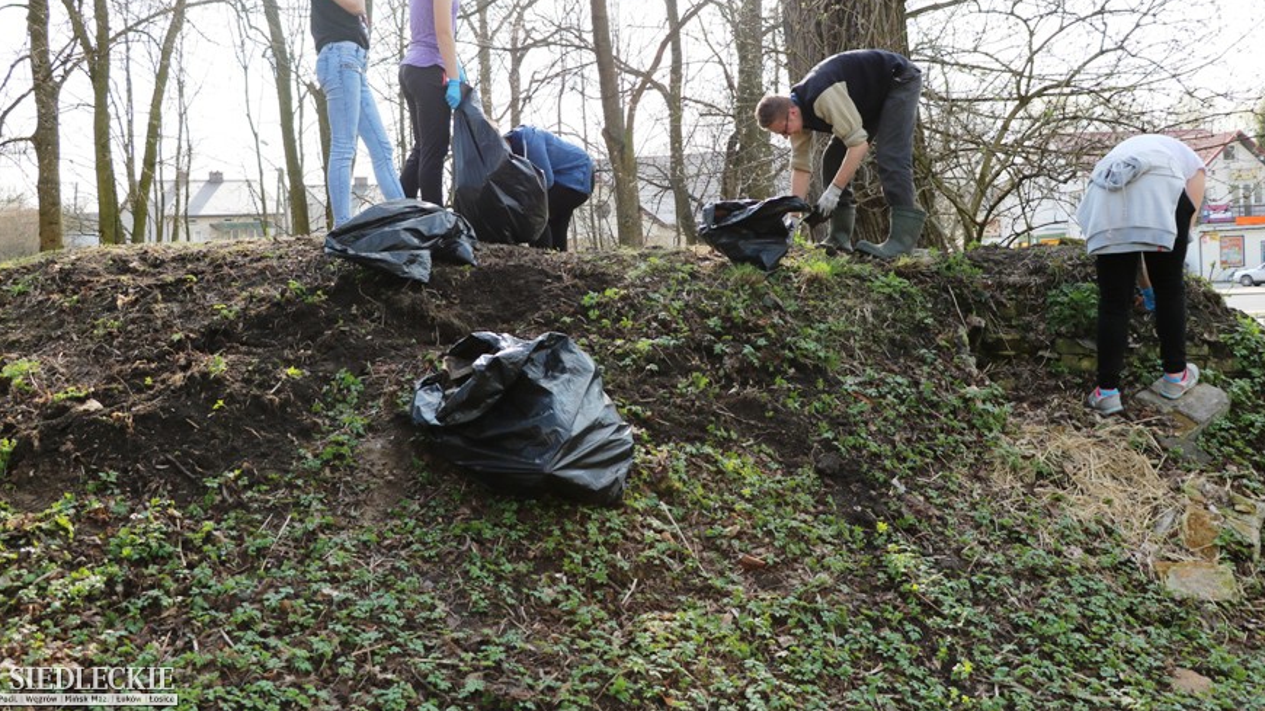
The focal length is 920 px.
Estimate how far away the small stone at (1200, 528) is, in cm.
416.4
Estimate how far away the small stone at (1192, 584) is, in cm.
388.7
